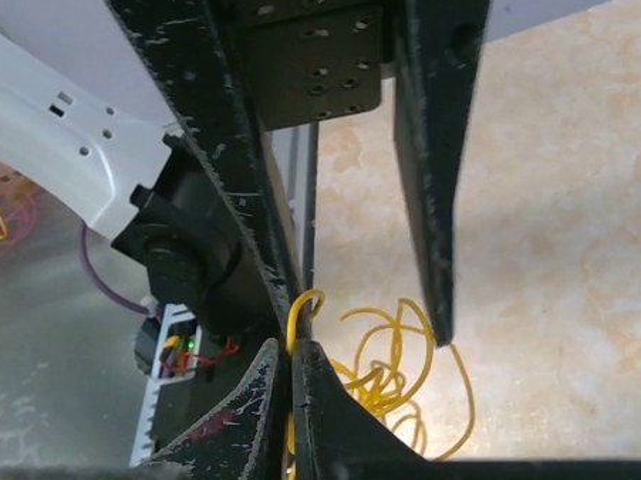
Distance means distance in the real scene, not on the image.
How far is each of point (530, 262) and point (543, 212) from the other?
44 millimetres

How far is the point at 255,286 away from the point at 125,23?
32.8 centimetres

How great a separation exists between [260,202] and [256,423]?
0.072m

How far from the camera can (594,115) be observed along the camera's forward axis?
477 millimetres

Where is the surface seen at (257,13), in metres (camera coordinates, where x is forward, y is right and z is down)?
(0.153, -0.015, -0.056)

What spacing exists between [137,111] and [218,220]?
1.292 ft

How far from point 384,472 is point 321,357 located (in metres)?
0.095

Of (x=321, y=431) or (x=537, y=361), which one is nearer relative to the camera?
(x=321, y=431)

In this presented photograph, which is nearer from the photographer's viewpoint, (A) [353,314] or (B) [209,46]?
(B) [209,46]

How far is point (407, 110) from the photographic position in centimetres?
15.2

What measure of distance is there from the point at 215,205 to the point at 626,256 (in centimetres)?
26.1

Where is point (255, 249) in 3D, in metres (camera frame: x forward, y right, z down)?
(0.156, -0.017, 0.002)

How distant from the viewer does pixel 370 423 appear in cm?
9.1

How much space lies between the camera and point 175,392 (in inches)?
17.96

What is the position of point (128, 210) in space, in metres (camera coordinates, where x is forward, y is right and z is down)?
(0.358, -0.112, -0.017)

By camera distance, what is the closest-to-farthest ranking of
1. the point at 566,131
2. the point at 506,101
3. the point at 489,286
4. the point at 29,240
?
the point at 489,286 < the point at 566,131 < the point at 506,101 < the point at 29,240

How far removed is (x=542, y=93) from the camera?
1.701 feet

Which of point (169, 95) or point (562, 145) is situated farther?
point (562, 145)

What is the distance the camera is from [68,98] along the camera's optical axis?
0.355 metres

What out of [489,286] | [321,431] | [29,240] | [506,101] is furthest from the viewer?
[29,240]

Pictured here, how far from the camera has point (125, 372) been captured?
1.613 ft

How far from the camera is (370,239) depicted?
0.488m

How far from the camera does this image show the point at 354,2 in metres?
0.155
